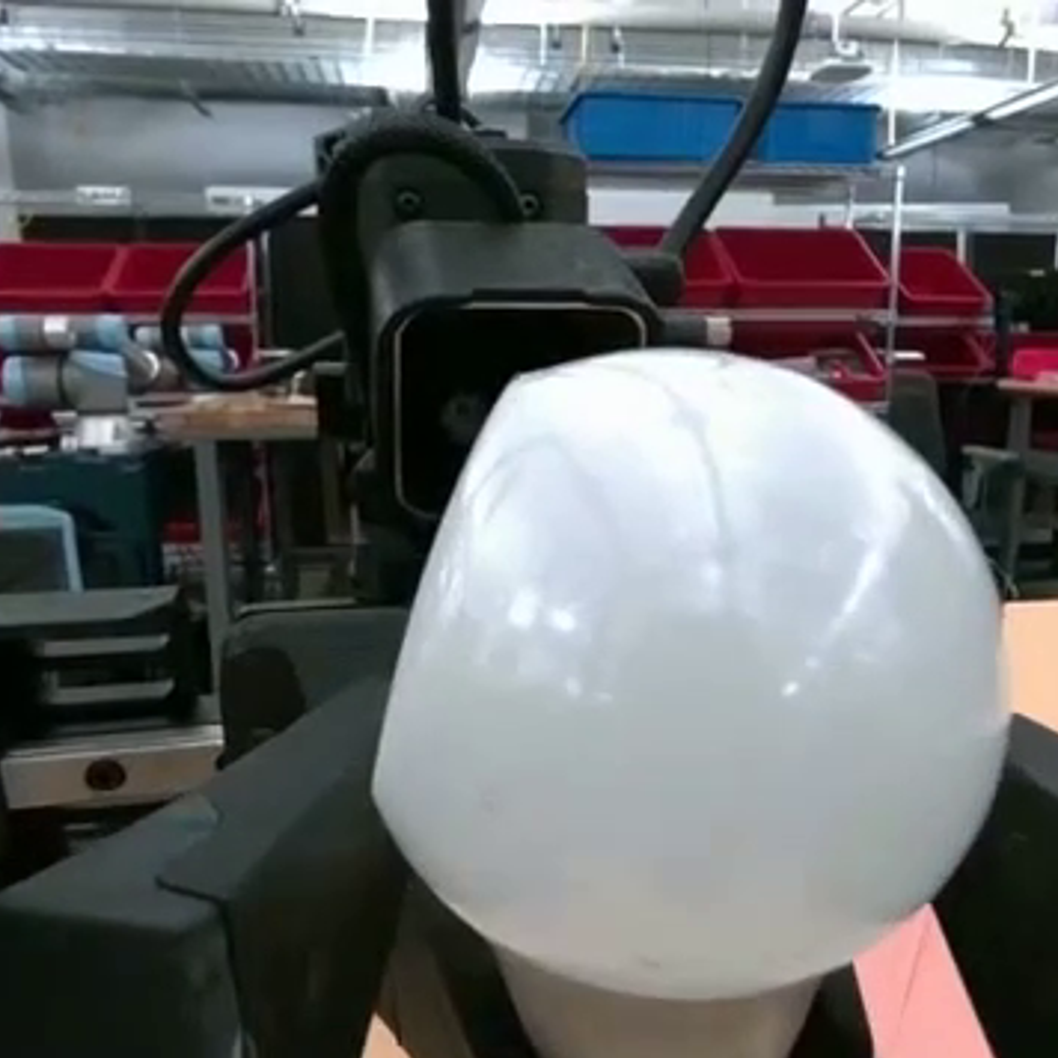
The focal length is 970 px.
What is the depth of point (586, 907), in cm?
7.5
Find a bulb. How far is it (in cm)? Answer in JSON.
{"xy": [690, 759], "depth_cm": 7.2}
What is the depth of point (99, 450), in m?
2.339
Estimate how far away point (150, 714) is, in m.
0.168
